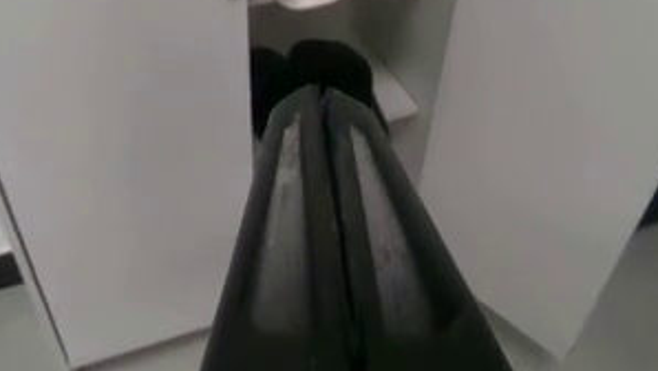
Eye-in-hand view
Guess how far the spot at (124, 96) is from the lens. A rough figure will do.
about 53 cm
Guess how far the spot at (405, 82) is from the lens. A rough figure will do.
about 80 cm
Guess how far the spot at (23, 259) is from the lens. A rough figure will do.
about 59 cm
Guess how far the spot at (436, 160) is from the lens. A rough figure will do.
about 78 cm
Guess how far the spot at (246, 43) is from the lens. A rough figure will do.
about 55 cm
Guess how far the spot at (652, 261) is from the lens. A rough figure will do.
about 107 cm
